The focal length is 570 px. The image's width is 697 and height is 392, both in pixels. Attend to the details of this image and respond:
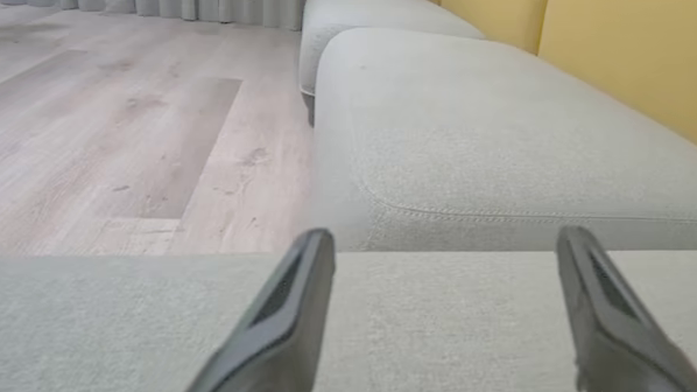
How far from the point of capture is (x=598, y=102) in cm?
92.5

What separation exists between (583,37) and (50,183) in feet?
4.023

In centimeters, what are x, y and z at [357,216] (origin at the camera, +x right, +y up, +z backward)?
(1.0, -2.1, -58.4)

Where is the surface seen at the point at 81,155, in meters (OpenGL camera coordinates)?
(-0.627, 0.095, -1.462)

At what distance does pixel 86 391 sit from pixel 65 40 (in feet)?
8.813

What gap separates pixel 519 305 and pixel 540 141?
0.395 m

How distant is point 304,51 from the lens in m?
1.796

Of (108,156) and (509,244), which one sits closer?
(509,244)

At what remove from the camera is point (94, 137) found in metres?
1.588

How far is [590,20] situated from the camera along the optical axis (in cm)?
126.0

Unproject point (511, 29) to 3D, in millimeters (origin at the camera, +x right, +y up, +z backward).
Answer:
(493, 508, -1687)

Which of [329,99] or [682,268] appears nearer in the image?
[682,268]

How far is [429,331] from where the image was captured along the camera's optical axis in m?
0.295

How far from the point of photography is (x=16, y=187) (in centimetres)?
128.4

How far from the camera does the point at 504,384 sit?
25.6cm

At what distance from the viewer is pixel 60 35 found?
2681 mm

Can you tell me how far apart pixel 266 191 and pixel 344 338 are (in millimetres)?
1074

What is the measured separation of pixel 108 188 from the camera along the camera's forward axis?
1.302 metres

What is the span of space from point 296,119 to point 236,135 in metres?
0.257

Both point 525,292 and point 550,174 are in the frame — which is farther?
point 550,174

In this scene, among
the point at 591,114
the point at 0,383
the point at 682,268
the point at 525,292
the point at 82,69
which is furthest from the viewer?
the point at 82,69

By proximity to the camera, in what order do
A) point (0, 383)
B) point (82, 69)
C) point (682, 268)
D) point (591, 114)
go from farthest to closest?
point (82, 69) > point (591, 114) > point (682, 268) > point (0, 383)

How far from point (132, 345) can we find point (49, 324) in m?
0.047
